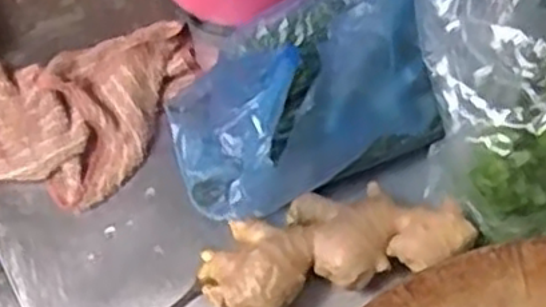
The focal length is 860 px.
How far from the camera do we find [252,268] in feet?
1.909

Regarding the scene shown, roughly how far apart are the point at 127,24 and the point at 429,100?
0.267 meters

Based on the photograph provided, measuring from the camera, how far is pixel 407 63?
63.0cm

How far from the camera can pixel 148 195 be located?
2.114ft

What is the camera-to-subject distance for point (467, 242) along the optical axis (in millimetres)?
579

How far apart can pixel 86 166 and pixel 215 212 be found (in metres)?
0.115

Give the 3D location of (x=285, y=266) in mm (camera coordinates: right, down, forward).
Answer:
(8, 76, 582)

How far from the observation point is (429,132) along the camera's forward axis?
0.625m

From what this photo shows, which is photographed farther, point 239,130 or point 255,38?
point 255,38

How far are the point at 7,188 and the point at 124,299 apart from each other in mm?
127

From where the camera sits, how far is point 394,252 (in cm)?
58.9

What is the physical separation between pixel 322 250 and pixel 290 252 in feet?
0.073

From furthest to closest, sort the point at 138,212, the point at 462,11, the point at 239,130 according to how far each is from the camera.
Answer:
the point at 138,212 > the point at 462,11 > the point at 239,130

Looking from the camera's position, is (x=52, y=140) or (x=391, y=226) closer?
(x=391, y=226)

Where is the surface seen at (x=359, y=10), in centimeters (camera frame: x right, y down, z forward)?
(5.8, -9.6, 57.9)

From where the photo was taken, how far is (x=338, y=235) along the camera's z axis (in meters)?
0.594

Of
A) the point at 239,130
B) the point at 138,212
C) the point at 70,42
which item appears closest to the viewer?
the point at 239,130

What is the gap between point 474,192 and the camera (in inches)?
23.09

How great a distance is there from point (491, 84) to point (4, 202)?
0.366 meters

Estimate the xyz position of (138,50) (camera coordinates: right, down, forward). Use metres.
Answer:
(-0.105, -0.081, 0.684)

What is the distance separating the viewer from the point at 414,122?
62.0cm

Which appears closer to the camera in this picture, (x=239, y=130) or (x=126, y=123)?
(x=239, y=130)

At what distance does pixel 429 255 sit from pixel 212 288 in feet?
0.488
